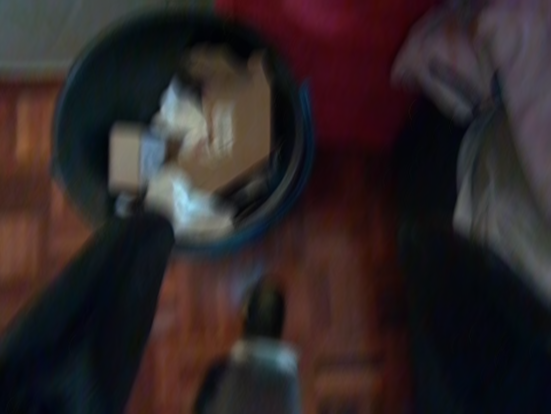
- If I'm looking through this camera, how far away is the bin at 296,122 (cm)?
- I'd estimate 39.4 cm.
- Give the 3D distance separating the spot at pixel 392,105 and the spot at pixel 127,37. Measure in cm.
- Looks like 38.4 cm.
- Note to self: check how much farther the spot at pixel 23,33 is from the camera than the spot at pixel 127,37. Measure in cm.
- My estimate is 16.7 cm.
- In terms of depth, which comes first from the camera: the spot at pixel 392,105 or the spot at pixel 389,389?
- Pretty sure it's the spot at pixel 392,105.
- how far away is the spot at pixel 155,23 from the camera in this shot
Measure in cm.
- It's about 41.3 cm away.
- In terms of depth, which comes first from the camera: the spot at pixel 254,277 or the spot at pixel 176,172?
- The spot at pixel 176,172, by the look of it.
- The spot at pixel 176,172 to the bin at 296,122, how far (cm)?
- My estimate is 20.8 cm.
